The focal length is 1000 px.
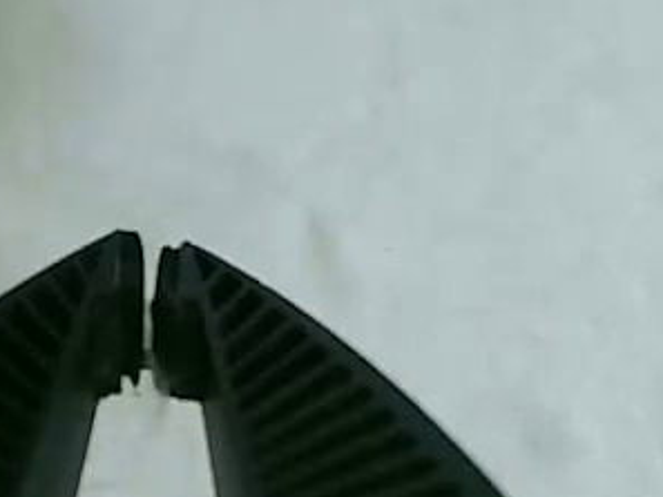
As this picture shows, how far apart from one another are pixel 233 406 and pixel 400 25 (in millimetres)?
80

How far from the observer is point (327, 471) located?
9.7cm

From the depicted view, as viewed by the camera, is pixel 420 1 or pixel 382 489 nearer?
pixel 382 489

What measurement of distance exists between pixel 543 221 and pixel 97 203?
74 millimetres

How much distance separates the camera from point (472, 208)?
0.172 metres

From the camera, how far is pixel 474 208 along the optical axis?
0.172 meters

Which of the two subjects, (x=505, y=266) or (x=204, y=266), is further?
(x=505, y=266)

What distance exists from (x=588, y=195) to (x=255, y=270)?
0.187 feet

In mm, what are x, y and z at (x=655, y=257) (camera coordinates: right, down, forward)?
(54, 1, 179)

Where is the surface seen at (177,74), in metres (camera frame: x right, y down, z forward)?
(-0.024, -0.028, 0.158)

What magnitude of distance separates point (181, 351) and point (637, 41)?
0.309 feet

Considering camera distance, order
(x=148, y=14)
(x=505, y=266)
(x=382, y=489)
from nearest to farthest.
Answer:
(x=382, y=489), (x=148, y=14), (x=505, y=266)

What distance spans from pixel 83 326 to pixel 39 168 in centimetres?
5.3

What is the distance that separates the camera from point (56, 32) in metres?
0.153

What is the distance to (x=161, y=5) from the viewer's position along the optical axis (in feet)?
0.508

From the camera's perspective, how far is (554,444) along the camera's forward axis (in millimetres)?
184

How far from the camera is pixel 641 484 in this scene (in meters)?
0.189

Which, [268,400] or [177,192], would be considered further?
[177,192]

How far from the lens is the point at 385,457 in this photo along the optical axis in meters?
0.099

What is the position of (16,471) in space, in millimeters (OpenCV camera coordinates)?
(-28, 20, 91)

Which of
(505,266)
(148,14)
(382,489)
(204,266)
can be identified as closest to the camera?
(382,489)

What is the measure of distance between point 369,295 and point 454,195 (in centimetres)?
2.2

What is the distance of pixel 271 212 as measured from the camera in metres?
0.166
